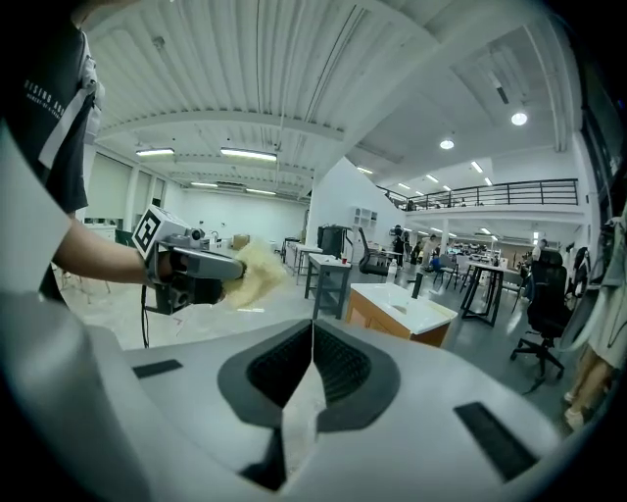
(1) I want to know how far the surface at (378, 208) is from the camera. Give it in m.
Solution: 5.206 m from the camera.
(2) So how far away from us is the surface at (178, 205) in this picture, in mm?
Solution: It's about 4830 mm away.
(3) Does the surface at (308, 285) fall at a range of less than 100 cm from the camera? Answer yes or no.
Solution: no
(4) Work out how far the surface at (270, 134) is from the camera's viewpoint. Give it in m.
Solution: 2.389 m from the camera.
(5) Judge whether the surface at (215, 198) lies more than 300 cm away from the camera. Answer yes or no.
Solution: yes
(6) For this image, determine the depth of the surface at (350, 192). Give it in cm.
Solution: Maybe 470.5 cm.
